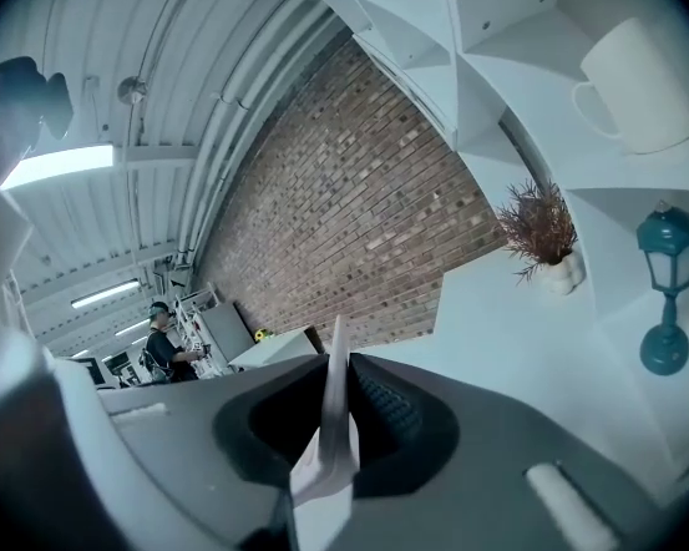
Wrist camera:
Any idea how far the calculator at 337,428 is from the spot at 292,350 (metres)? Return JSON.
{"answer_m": 1.73}

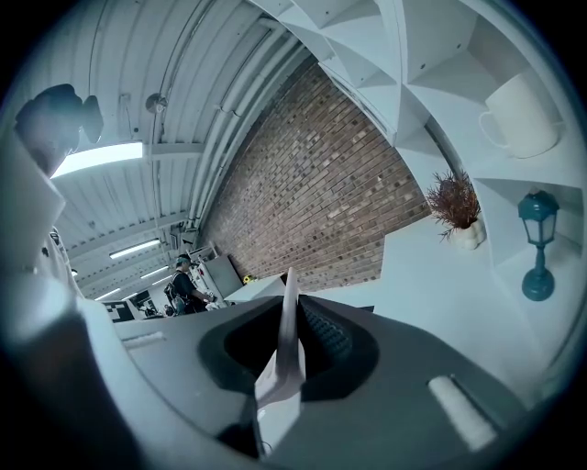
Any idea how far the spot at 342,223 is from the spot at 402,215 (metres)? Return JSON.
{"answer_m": 0.50}

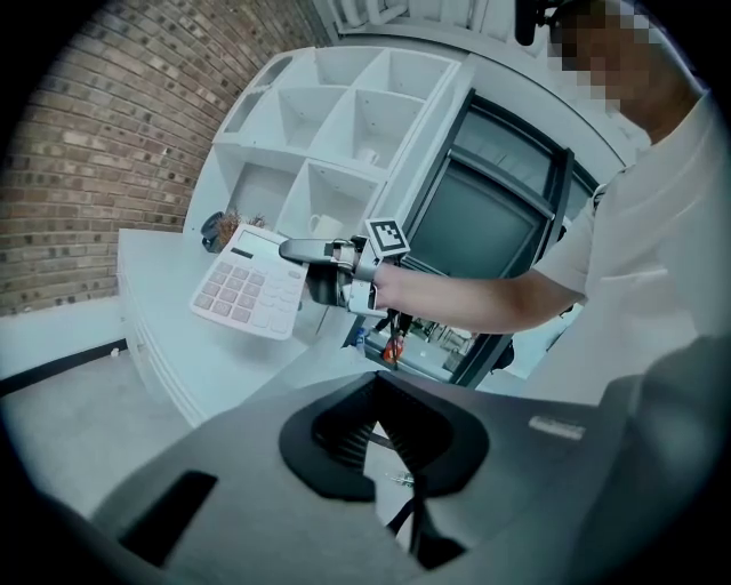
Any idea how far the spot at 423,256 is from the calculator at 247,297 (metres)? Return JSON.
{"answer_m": 1.14}

